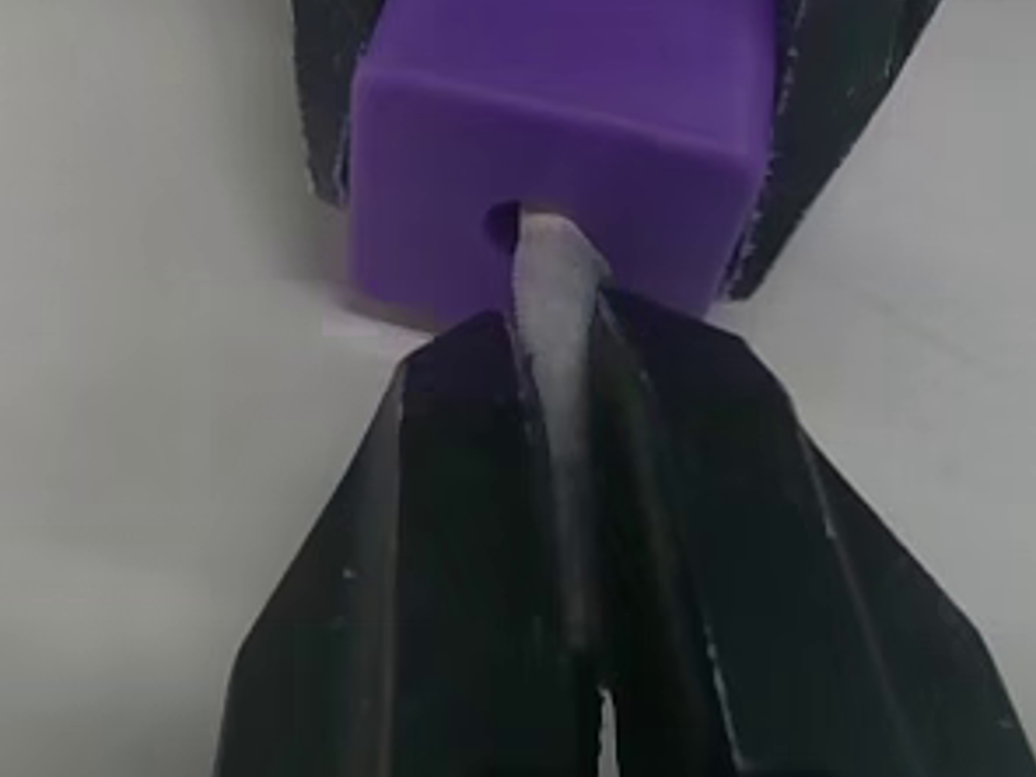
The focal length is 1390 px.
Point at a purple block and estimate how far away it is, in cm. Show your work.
Location: (572, 75)
Edge pixels: (362, 57), (769, 145)
Size in the image = √((769 - 362)² + (145 - 57)²) = 416 px
True size ≈ 2.9 cm
Distance = focal length · true size / size in the image = 1390 · 2.9 / 416 = 9.7 cm
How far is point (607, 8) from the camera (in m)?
0.100
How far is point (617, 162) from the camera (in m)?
0.095
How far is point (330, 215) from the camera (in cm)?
12.2
